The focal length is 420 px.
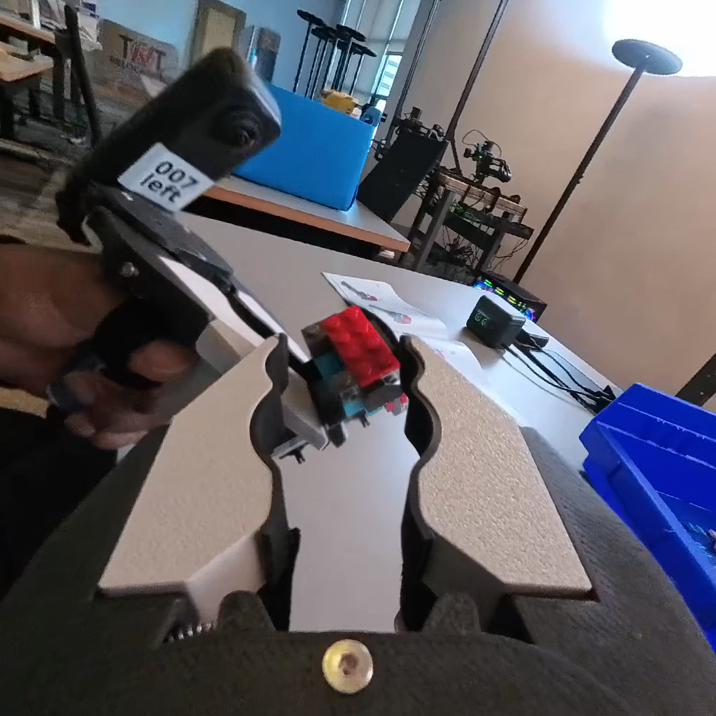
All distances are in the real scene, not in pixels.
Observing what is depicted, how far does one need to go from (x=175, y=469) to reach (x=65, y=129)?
5.285m

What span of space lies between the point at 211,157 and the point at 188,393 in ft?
0.400

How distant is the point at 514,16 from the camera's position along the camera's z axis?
3907mm

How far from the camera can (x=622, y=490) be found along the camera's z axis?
363 millimetres

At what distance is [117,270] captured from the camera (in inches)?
6.37

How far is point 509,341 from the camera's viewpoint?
67.3 cm

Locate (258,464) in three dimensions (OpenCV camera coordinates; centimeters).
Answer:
(-2.0, 2.1, 8.2)

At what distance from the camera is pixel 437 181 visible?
2.931 m

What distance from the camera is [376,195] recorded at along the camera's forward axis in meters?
1.777

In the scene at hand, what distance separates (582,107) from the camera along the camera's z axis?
3231mm

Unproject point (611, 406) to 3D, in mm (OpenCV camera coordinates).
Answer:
(252, 49, 423)

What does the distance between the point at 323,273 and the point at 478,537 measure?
0.629 m

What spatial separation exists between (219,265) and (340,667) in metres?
0.207

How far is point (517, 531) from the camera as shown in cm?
7.1

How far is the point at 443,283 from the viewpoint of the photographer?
3.009 feet

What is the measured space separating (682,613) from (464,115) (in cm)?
506.2

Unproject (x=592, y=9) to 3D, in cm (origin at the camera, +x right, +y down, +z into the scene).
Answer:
(171.2, -254.9, 325.6)

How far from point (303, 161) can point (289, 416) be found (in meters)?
1.315
